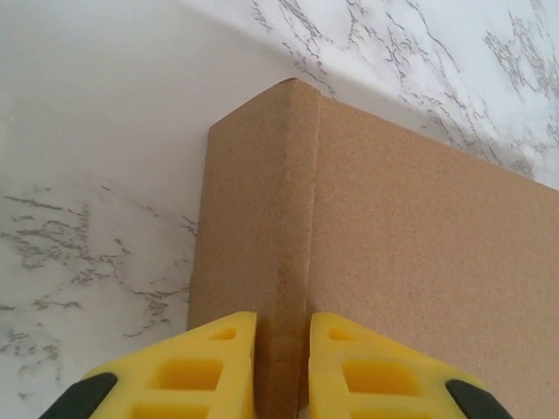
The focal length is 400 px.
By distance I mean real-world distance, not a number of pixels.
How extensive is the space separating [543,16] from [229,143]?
0.370 meters

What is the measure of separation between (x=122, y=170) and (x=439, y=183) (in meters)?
0.095

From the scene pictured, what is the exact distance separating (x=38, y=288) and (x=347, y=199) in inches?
3.24

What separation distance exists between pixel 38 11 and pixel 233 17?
64 millimetres

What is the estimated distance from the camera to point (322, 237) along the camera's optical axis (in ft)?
0.316

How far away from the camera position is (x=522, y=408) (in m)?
0.138

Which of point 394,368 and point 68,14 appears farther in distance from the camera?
point 68,14

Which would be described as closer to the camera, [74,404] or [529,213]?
[74,404]

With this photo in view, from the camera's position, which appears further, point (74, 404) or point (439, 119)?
point (439, 119)

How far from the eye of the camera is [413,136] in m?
0.117

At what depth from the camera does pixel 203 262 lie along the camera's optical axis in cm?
12.2

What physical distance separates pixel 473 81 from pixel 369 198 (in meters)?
0.202

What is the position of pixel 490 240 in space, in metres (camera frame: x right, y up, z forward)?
(0.070, -0.010, 0.133)

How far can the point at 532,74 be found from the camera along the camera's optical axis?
1.069ft

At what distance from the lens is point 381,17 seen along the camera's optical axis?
20.2cm

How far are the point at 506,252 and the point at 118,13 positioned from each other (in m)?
0.147

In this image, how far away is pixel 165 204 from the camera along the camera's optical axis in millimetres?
125

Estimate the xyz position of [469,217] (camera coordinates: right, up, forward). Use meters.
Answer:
(0.060, -0.003, 0.128)

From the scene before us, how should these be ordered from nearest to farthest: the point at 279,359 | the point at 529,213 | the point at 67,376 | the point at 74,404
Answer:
the point at 74,404
the point at 279,359
the point at 67,376
the point at 529,213

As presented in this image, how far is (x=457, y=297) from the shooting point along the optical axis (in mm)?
121

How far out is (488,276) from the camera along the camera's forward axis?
0.428 feet

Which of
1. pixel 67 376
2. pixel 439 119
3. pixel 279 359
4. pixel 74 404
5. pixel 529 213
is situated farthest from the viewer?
pixel 439 119

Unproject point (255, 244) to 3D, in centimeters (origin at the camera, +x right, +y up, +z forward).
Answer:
(-0.6, -0.8, 9.6)
